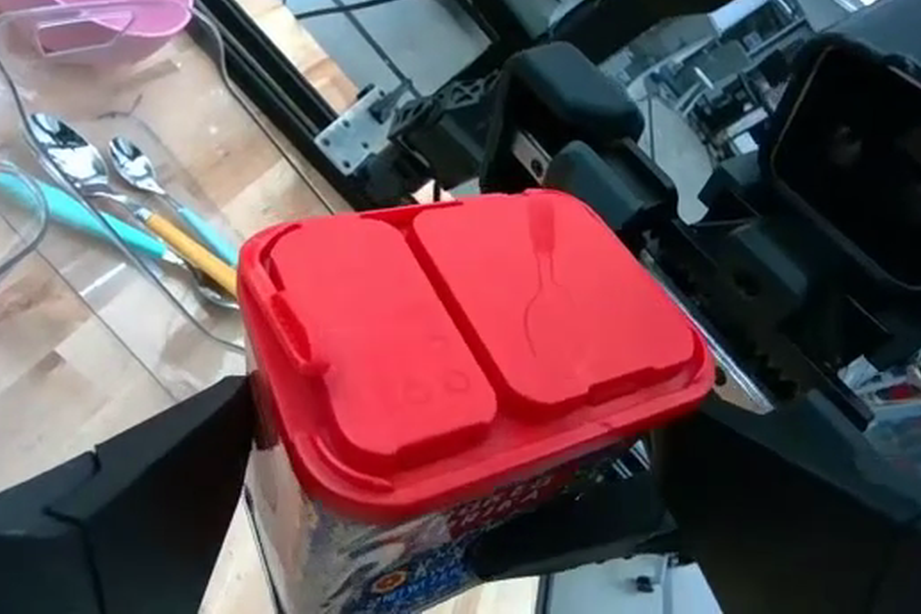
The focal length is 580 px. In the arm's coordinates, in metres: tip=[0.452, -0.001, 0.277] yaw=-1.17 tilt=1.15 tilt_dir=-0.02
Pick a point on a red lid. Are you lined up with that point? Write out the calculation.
Red lid: at (474, 344)
Spot straight below the gripper: (451, 399)
Gap right in the picture ≈ -0.022 m (as if seen from straight overhead; perspective puts the point's pixel right of the landing spot)
Gap up in the picture ≈ -0.007 m (as if seen from straight overhead; perspective puts the point's pixel above the landing spot)
Picture right, in the arm's axes = (cos(yaw), sin(yaw)) = (cos(-1.17), sin(-1.17)) = (0.390, -0.921)
Picture up, in the arm's axes = (-sin(yaw), cos(yaw)) = (0.921, 0.390)
Move = gap right · picture right + gap up · picture up = -0.022 · (0.390, -0.921) + (-0.007) · (0.921, 0.390) = (-0.015, 0.018) m
New position = tip + move = (0.452, -0.001) + (-0.015, 0.018) = (0.437, 0.017) m
Distance to move = √((-0.015)² + 0.018²) = 0.023 m
Lined up (within 0.02 m)? 0.023 ≥ 0.02, so no
